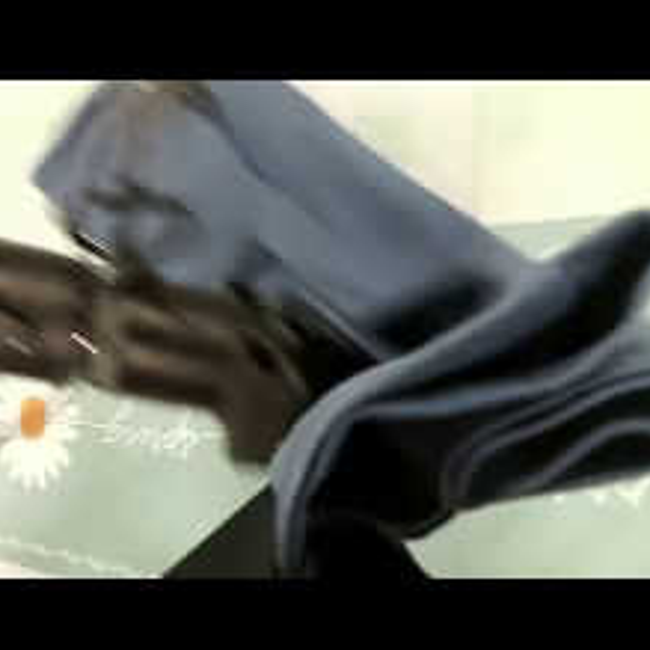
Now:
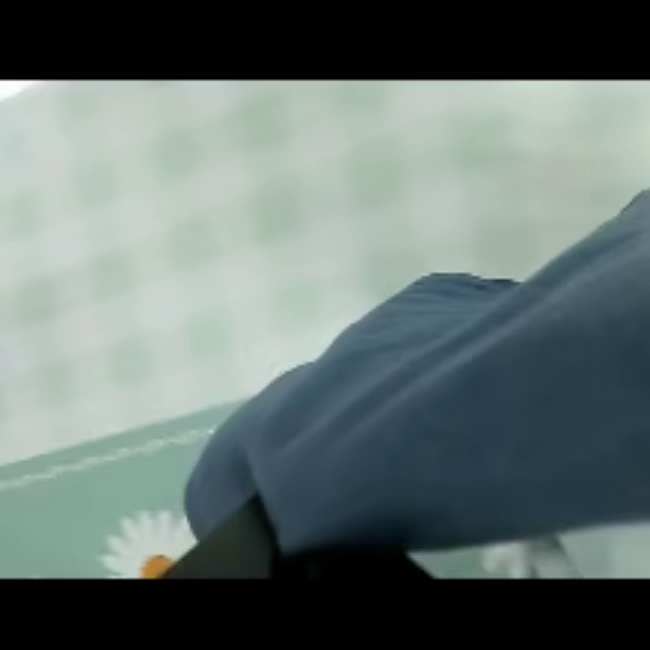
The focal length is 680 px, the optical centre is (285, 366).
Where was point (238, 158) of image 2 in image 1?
out of view
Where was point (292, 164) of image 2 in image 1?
out of view
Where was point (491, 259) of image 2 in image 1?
out of view
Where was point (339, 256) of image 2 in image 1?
out of view
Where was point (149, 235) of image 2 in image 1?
out of view
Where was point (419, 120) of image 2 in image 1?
out of view
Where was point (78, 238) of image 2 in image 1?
out of view
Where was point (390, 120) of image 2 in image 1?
out of view
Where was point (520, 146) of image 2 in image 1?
out of view
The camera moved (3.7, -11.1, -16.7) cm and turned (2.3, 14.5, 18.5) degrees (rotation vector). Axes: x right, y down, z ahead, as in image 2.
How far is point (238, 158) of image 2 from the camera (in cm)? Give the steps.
Same point in image 1: out of view, so can't triangulate
Depth by eye: about 56.6 cm
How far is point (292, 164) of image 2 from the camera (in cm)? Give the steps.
Same point in image 1: out of view, so can't triangulate
Depth by eye: about 55.2 cm
